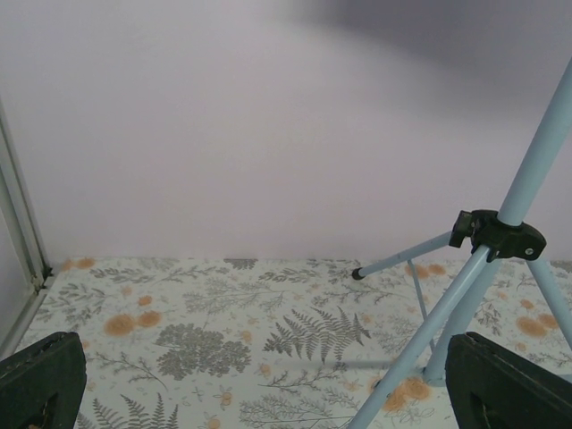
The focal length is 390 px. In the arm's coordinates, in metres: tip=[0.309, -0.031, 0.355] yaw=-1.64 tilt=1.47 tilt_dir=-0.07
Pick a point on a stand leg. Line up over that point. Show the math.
Stand leg: at (537, 265)
Where the gripper would land: below the picture
Gap right in the picture ~ 0.246 m
Gap up in the picture ~ 0.206 m
Picture right, in the arm's axes = (cos(yaw), sin(yaw)) = (cos(-1.64), sin(-1.64)) = (-0.069, -0.998)
Picture up, in the arm's axes = (-sin(yaw), cos(yaw)) = (0.998, -0.069)
Move = gap right * picture right + gap up * picture up = 0.246 * (-0.069, -0.998) + 0.206 * (0.998, -0.069) = (0.189, -0.260) m
New position = tip + move = (0.309, -0.031) + (0.189, -0.260) = (0.498, -0.291) m
Distance to move = sqrt(0.189**2 + (-0.260)**2) = 0.321 m
Lined up to begin with (within 0.02 m)? 0.321 >= 0.02, so no
